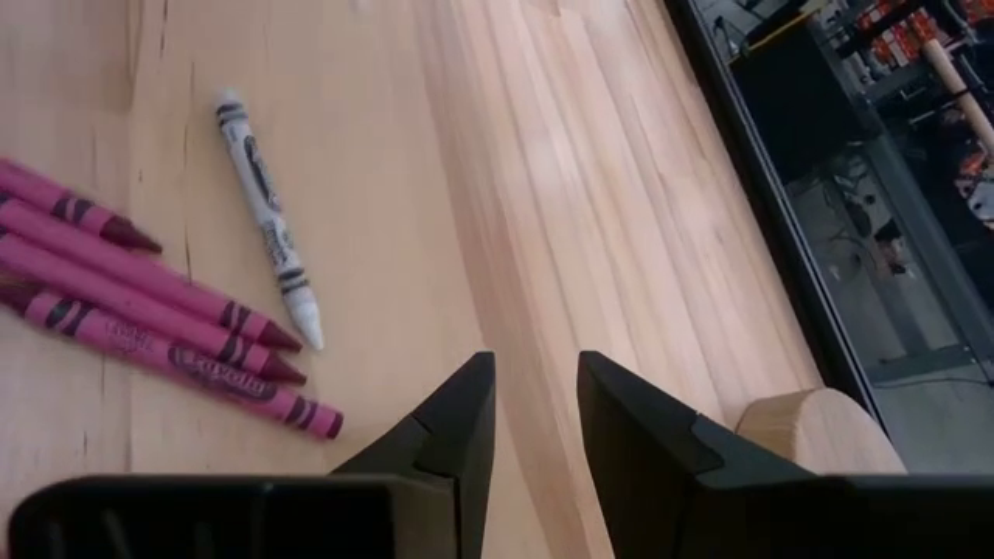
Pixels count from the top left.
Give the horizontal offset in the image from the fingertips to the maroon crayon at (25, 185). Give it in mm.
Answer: left 128 millimetres
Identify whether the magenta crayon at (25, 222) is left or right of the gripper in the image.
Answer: left
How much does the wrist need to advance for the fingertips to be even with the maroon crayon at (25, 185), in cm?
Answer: 2.9 centimetres
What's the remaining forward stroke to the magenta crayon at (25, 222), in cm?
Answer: 2.3 centimetres
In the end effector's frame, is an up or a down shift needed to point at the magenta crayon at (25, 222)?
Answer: up
